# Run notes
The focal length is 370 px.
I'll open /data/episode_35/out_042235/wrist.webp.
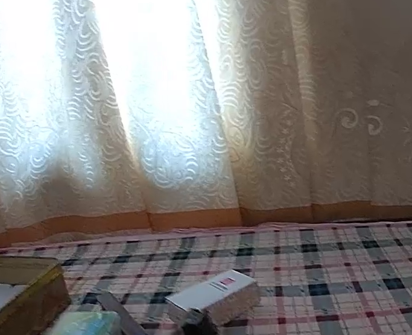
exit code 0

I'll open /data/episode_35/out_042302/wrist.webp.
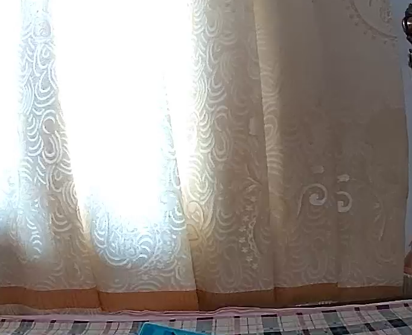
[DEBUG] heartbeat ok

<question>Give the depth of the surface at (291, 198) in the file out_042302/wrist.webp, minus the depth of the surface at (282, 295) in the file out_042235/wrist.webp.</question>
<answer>138 mm</answer>
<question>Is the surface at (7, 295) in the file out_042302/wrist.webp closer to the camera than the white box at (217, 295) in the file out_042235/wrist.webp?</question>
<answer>No</answer>
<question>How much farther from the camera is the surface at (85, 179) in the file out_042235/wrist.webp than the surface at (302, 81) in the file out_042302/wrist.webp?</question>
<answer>100 mm</answer>
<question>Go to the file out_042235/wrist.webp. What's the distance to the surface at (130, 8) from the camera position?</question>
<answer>505 mm</answer>
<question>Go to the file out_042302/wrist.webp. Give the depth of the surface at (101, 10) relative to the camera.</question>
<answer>483 mm</answer>
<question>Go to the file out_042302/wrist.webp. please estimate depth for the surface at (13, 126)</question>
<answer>479 mm</answer>
